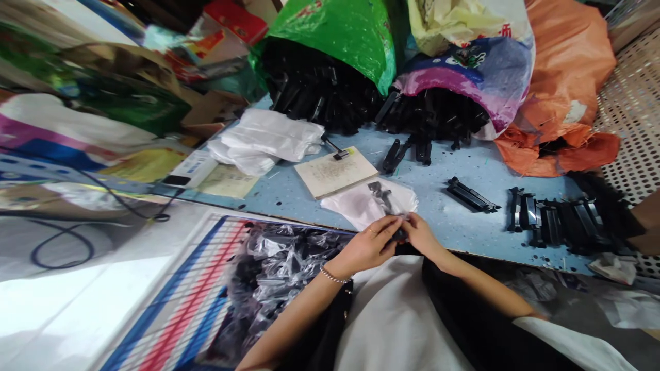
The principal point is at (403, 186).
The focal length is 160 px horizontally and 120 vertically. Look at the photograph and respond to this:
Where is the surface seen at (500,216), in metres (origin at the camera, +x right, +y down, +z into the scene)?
(0.279, 0.116, 0.469)

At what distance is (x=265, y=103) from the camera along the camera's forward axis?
2.041ft

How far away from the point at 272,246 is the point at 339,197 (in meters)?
0.509

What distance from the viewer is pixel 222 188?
46.8cm

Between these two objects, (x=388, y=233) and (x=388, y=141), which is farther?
(x=388, y=141)

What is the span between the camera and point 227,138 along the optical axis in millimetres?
434

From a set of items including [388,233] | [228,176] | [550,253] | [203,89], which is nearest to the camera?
[388,233]

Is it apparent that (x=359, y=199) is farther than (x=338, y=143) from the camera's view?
No

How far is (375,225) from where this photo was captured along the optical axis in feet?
1.016

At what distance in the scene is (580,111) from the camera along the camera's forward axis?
51.5 centimetres

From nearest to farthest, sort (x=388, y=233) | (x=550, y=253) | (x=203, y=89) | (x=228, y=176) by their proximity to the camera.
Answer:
(x=388, y=233) < (x=550, y=253) < (x=228, y=176) < (x=203, y=89)

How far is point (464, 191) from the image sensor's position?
0.461 meters

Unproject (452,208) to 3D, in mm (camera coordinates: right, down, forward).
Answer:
(139, 87, 466)

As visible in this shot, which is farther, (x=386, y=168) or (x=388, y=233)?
(x=386, y=168)

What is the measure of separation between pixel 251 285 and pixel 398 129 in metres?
1.096

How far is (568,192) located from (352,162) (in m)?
0.686

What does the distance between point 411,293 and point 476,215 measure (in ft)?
0.963

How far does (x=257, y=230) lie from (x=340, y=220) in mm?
642

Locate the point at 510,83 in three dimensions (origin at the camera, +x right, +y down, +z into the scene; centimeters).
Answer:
(29.5, -37.4, 44.7)

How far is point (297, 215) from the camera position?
44.2 centimetres

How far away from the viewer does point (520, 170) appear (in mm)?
511

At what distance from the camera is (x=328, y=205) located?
434mm

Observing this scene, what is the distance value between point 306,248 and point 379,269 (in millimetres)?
433
